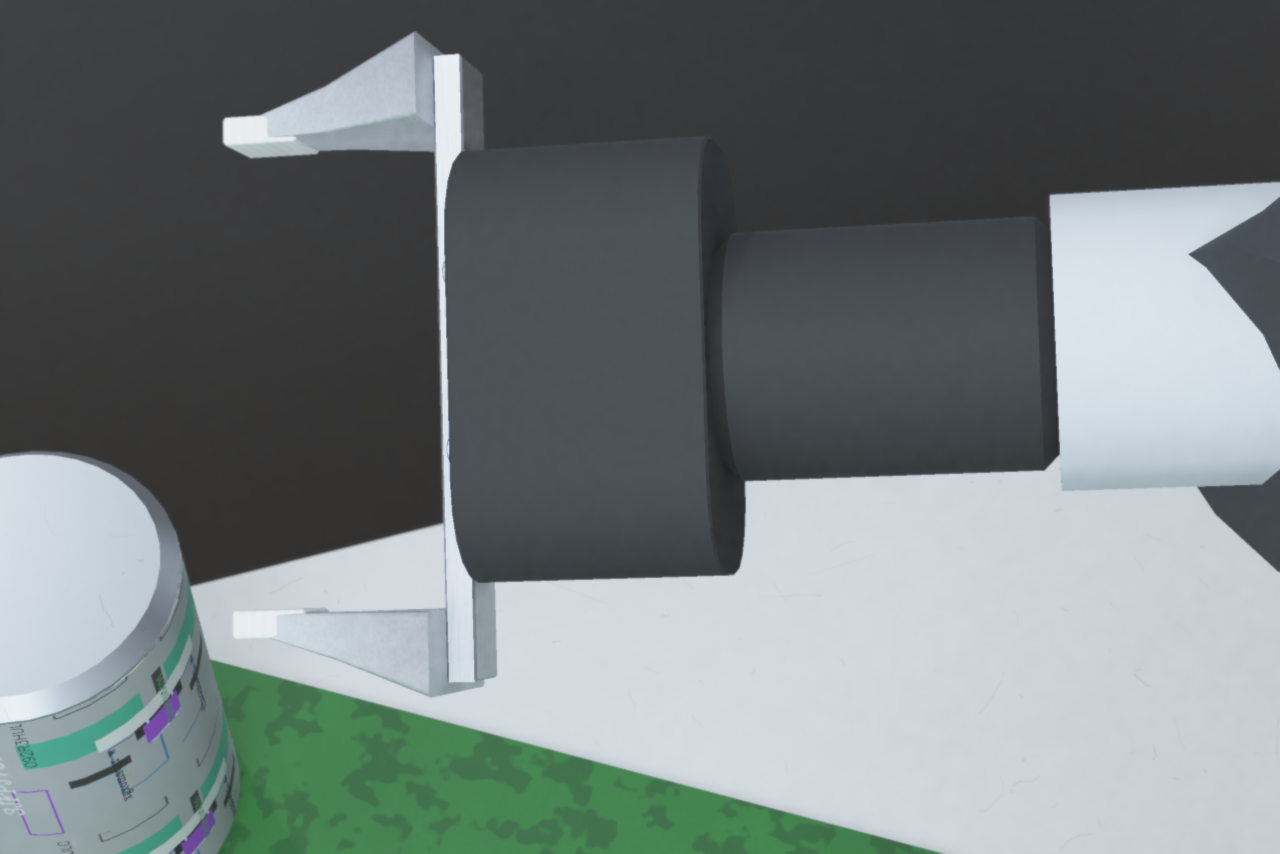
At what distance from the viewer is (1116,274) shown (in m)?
0.424

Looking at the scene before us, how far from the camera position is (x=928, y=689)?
0.648 meters

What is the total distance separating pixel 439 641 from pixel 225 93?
43.8 cm

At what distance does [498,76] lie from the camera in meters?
0.883

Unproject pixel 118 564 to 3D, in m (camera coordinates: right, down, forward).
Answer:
(-0.118, 0.031, 0.538)

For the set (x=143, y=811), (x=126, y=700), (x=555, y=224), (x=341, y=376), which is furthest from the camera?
(x=341, y=376)

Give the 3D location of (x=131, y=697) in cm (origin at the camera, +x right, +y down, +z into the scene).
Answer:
(-11.4, 6.1, 53.3)

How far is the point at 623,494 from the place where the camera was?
0.439 meters

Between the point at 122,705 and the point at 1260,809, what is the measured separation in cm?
29.8

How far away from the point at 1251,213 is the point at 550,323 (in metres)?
0.129

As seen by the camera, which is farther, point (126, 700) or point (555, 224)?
point (126, 700)

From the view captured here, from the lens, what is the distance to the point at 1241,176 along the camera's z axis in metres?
1.072

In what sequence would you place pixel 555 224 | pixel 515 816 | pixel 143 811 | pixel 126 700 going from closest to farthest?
pixel 555 224 → pixel 126 700 → pixel 143 811 → pixel 515 816

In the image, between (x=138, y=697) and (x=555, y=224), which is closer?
(x=555, y=224)

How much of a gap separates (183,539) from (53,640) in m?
0.523

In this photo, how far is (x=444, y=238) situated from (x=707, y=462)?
66 millimetres

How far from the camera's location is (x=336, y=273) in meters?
0.940

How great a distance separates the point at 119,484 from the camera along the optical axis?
55.2 cm

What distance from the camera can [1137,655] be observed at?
2.147 ft

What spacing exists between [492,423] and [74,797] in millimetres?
171

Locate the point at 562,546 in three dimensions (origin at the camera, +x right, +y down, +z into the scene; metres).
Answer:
(-0.015, 0.022, 0.445)

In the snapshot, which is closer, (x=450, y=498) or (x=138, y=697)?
(x=450, y=498)

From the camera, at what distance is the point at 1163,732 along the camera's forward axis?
0.640m
